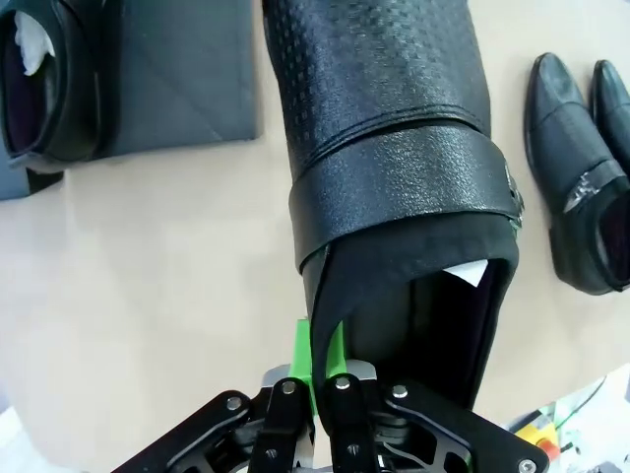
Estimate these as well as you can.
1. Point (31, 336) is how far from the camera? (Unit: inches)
13.2in.
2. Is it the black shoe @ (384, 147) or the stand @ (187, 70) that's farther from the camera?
The stand.
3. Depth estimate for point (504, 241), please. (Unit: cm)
8.8cm.
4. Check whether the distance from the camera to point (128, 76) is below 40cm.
Yes.
